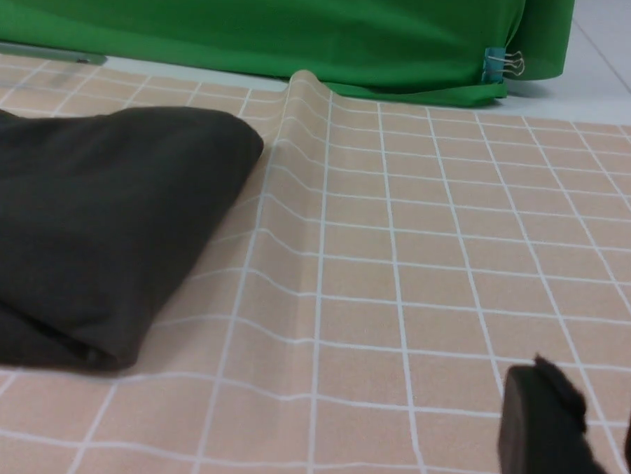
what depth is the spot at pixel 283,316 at About 35 cm.
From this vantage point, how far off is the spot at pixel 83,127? About 41 cm.
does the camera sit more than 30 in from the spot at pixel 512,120 No.
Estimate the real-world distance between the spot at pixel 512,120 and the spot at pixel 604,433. About 37 cm.
